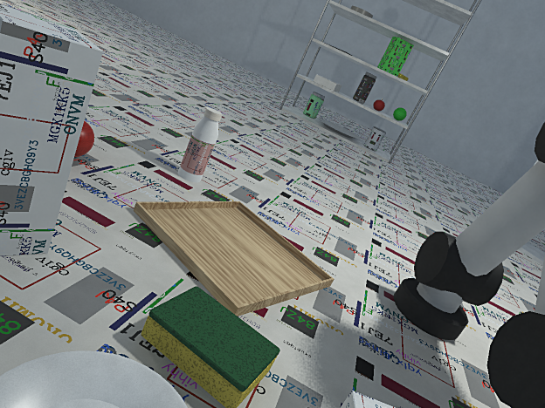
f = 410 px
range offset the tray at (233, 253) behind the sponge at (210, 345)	22 cm.
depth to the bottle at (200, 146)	72 cm.
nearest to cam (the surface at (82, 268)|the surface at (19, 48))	The surface at (19, 48).
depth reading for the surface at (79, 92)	35 cm.
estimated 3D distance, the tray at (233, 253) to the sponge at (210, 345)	22 cm.
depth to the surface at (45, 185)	38 cm.
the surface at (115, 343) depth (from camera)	35 cm.
